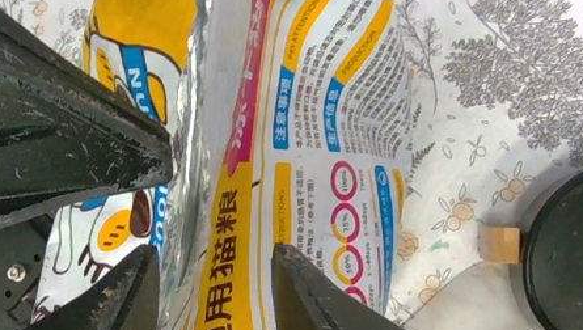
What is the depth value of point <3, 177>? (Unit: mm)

Depth: 141 mm.

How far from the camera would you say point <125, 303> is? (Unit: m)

0.100 m from the camera.

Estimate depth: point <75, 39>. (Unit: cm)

I'd say 45.1 cm.

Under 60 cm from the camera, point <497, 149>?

yes

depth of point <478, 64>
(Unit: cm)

40.2 cm, roughly.

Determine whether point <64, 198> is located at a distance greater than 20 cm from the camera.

no

